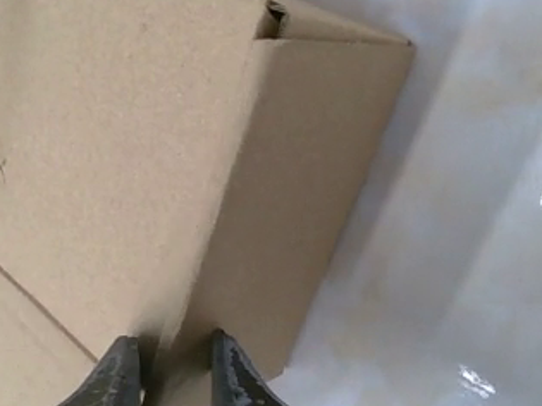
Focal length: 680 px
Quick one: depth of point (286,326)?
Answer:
approx. 6.6 in
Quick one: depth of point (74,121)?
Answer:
approx. 5.5 in
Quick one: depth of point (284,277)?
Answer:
approx. 6.0 in
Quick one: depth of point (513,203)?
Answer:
approx. 5.6 in
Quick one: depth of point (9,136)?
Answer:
approx. 6.1 in
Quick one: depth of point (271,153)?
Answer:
approx. 4.8 in
